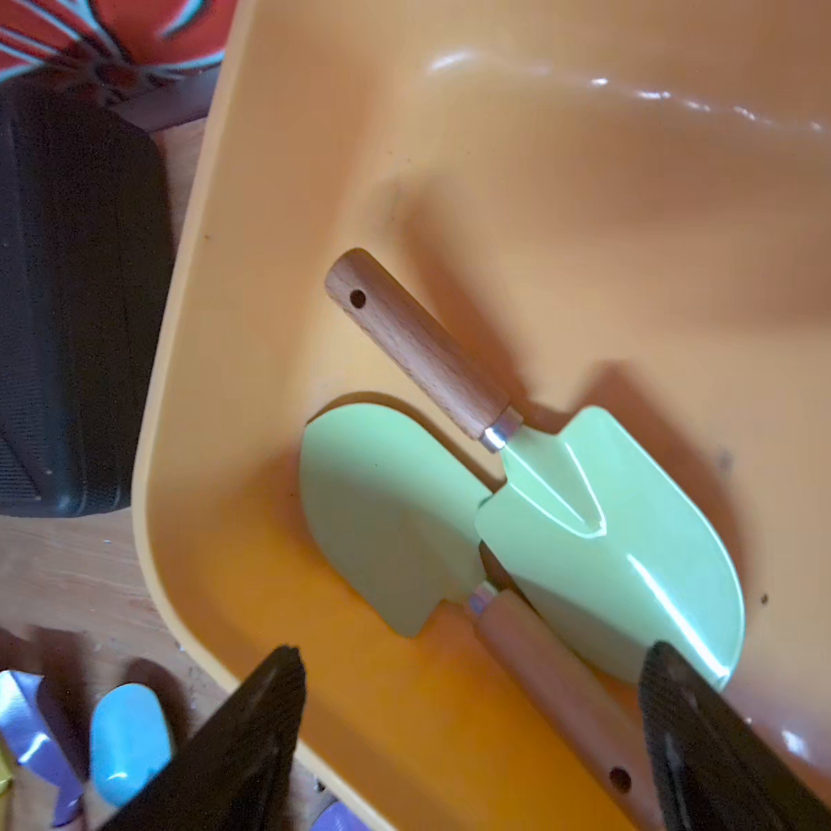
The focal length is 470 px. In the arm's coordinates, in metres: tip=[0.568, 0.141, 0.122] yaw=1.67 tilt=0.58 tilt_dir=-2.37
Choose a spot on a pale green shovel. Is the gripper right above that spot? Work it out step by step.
Pale green shovel: at (604, 541)
Spot straight below the gripper: (565, 542)
Offset right in the picture ≈ 0.015 m
Offset up in the picture ≈ 0.002 m
Picture right, in the arm's axes = (cos(yaw), sin(yaw)) = (cos(1.67), sin(1.67)) = (-0.099, 0.995)
Picture up, in the arm's axes = (-sin(yaw), cos(yaw)) = (-0.995, -0.099)
Move = offset right × picture right + offset up × picture up = 0.015 × (-0.099, 0.995) + 0.002 × (-0.995, -0.099) = (-0.003, 0.015) m
New position = tip + move = (0.568, 0.141) + (-0.003, 0.015) = (0.565, 0.156) m
Distance to move = √((-0.003)² + 0.015²) = 0.015 m
Lined up (within 0.02 m)? 0.015 < 0.02, so yes
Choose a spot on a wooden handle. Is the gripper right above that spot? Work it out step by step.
Wooden handle: at (364, 289)
Spot straight below the gripper: (565, 542)
Offset right in the picture ≈ -0.067 m
Offset up in the picture ≈ 0.089 m
Picture right, in the arm's axes = (cos(yaw), sin(yaw)) = (cos(1.67), sin(1.67)) = (-0.099, 0.995)
Picture up, in the arm's axes = (-sin(yaw), cos(yaw)) = (-0.995, -0.099)
Move = offset right × picture right + offset up × picture up = -0.067 × (-0.099, 0.995) + 0.089 × (-0.995, -0.099) = (-0.082, -0.075) m
New position = tip + move = (0.568, 0.141) + (-0.082, -0.075) = (0.486, 0.066) m
Distance to move = √((-0.082)² + (-0.075)²) = 0.111 m
Lined up (within 0.02 m)? 0.111 ≥ 0.02, so no
